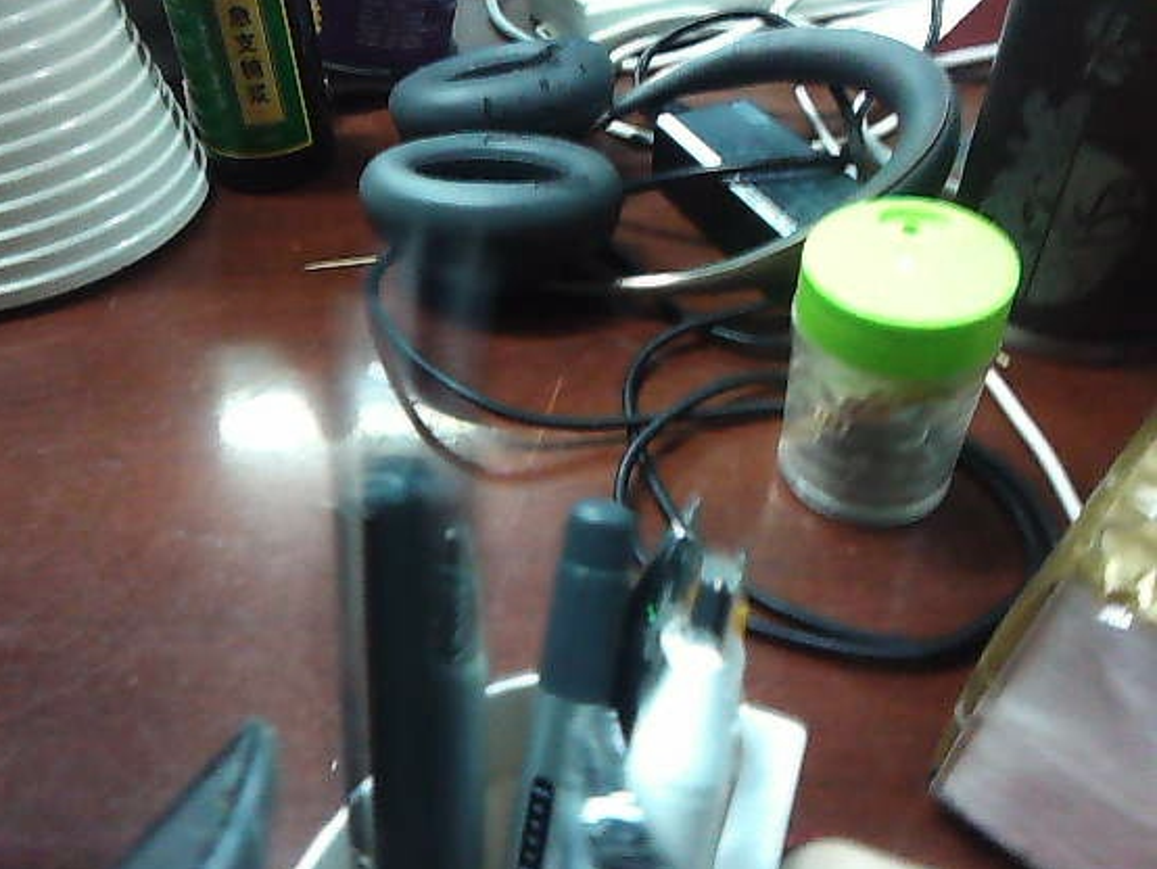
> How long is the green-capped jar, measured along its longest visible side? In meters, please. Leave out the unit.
0.090
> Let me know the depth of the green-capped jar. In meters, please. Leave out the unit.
0.230
